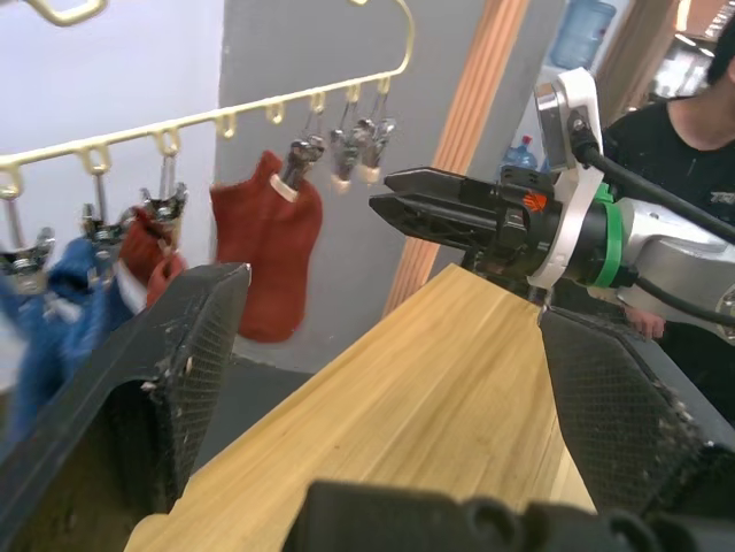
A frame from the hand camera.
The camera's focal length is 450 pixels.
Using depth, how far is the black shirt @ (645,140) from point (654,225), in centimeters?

roughly 84.5 cm

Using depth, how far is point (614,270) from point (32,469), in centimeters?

roughly 26.1 cm

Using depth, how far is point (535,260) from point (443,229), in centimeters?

roughly 5.3 cm

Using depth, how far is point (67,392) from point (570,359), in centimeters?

roughly 8.8 cm

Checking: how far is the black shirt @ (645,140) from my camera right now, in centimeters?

roughly 92.9 cm

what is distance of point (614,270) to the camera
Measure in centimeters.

roughly 24.5 cm

